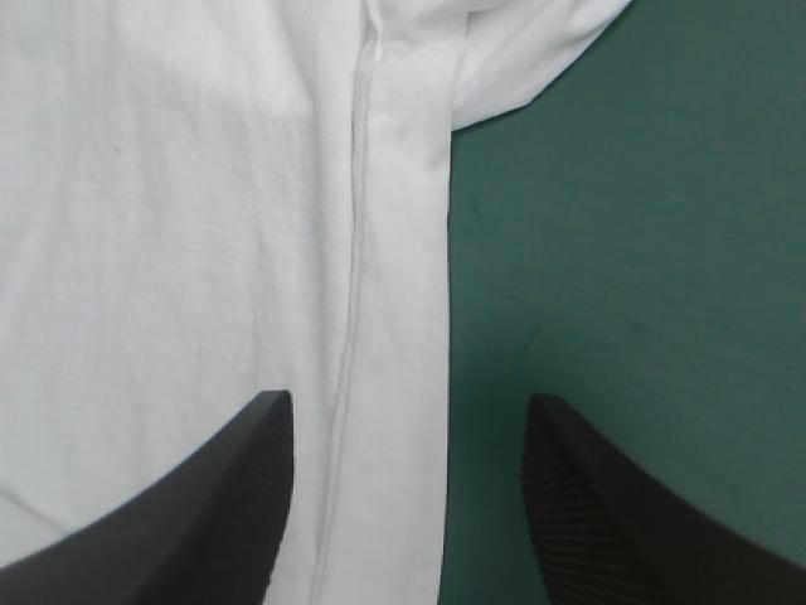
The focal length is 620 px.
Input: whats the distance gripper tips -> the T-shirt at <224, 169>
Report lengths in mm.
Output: 186 millimeters
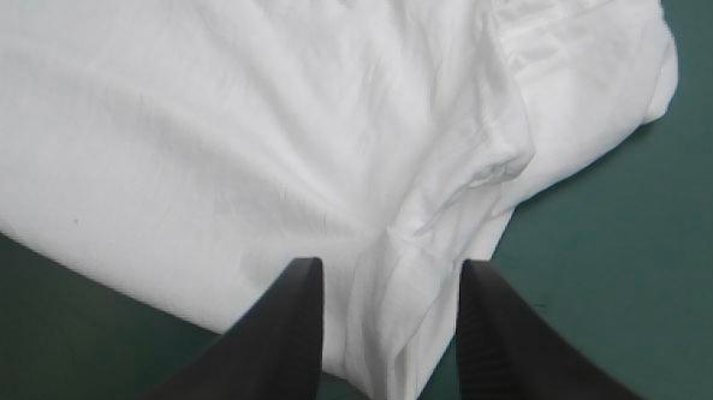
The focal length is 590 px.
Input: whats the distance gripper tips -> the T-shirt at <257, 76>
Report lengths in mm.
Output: 220 millimeters
